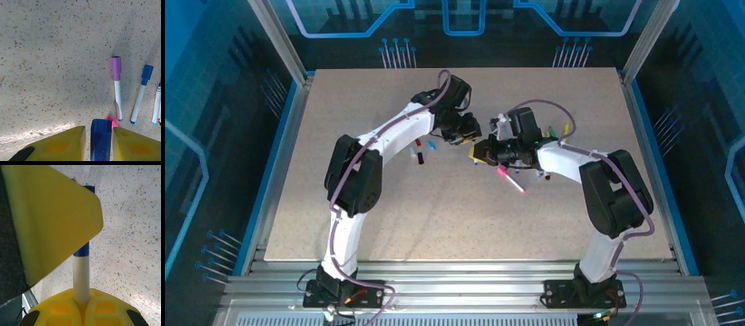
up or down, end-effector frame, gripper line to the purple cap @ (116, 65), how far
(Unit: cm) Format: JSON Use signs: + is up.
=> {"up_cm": 0.9}
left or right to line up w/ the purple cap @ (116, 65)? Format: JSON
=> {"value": "right"}
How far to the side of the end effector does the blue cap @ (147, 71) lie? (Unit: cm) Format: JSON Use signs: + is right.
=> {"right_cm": 8.1}
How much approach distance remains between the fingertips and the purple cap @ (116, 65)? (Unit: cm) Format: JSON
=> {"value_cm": 11.4}
